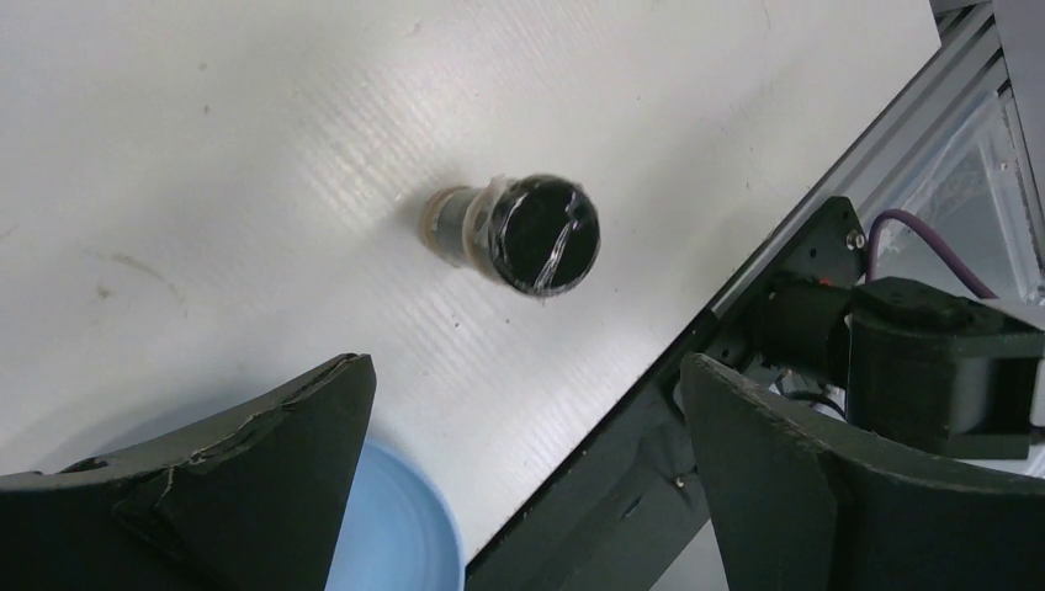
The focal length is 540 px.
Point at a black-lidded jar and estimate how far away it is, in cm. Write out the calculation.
Location: (513, 228)
Edges: (492, 278), (533, 175)
Size in the image = sqrt((533 - 492)^2 + (278 - 175)^2) = 111 px
Real size ≈ 3.6 cm
Depth = focal length * real size / size in the image = 540 * 3.6 / 111 = 17.5 cm
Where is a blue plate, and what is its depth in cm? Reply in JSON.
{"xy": [401, 553], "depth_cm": 28.6}
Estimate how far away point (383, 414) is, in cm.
27.3
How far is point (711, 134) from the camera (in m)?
0.324
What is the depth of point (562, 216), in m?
0.176
